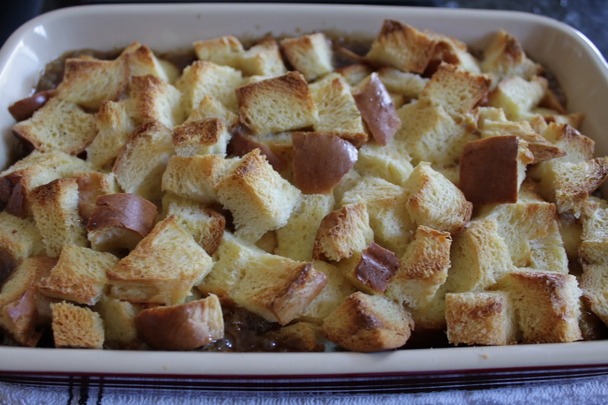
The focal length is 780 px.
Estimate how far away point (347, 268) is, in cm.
42.1
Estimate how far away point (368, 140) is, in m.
0.47
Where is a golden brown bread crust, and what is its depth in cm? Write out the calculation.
Position in the image: (182, 325)
Opposite edges: (138, 331), (222, 319)
Apparent size = √((222 − 138)² + (331 − 319)²) = 85 px
Actual size ≈ 4.2 cm
Distance = focal length × actual size ÷ apparent size = 780 × 4.2 ÷ 85 = 38.5 cm
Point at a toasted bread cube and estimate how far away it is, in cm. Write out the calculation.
Position in the image: (263, 280)
Opposite edges: (213, 267), (315, 296)
Apparent size = √((315 − 213)² + (296 − 267)²) = 106 px
Actual size ≈ 5.5 cm
Distance = focal length × actual size ÷ apparent size = 780 × 5.5 ÷ 106 = 40.5 cm
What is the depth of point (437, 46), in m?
0.52
